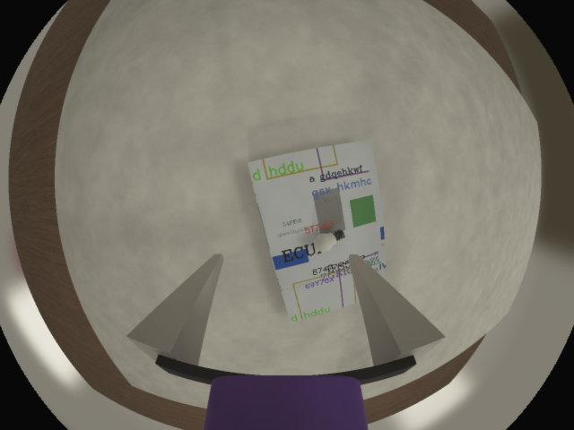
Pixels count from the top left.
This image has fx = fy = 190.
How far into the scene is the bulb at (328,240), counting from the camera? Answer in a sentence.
Along the camera's viewing axis, the bulb at (328,240) is 0.198 m out.

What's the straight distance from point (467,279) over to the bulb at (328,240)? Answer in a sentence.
Measured in 3D, the distance from point (467,279) to the bulb at (328,240) is 0.431 m.

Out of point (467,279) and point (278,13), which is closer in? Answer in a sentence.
Weighing point (467,279) against point (278,13) for camera distance, the nearer is point (278,13).

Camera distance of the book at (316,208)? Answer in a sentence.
The book at (316,208) lies at roughly 0.210 m from the camera.

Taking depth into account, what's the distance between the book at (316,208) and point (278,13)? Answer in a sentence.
The direct distance between the book at (316,208) and point (278,13) works out to 0.299 m.

